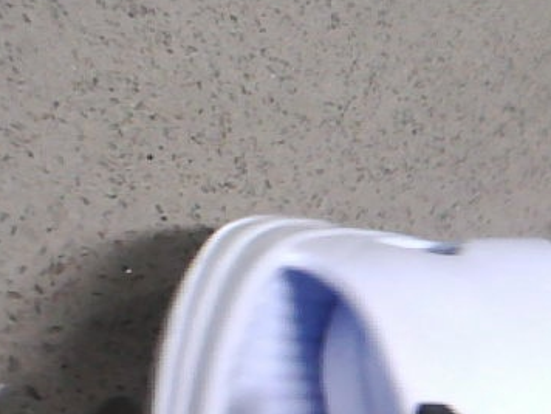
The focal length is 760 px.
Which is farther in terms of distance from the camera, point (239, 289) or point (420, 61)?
point (420, 61)

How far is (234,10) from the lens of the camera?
255mm

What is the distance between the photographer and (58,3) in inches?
8.24

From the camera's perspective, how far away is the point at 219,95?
234 mm

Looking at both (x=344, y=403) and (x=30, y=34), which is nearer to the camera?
(x=344, y=403)

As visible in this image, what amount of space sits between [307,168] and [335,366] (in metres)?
0.106

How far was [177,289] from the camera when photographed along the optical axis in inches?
7.72

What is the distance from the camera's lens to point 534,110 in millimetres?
367

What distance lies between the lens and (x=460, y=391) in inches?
5.60

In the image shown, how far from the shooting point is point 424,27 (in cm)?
33.1

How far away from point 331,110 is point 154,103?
7.4 centimetres

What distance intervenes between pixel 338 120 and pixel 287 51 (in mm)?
29

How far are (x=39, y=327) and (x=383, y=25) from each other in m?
0.198

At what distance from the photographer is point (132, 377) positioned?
0.178m

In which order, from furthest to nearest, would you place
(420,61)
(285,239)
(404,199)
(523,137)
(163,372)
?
(523,137) > (420,61) > (404,199) > (285,239) > (163,372)

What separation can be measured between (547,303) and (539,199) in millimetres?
176

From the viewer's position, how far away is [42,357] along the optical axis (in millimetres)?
166

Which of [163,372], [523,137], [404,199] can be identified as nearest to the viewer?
[163,372]

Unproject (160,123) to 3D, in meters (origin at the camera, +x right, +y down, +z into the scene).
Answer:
(-0.032, -0.023, 0.215)

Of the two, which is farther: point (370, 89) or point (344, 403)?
point (370, 89)

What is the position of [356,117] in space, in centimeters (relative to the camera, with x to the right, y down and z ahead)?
(2.9, -3.2, 27.5)

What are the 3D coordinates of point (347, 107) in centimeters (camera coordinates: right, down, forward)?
(2.6, -3.5, 27.3)
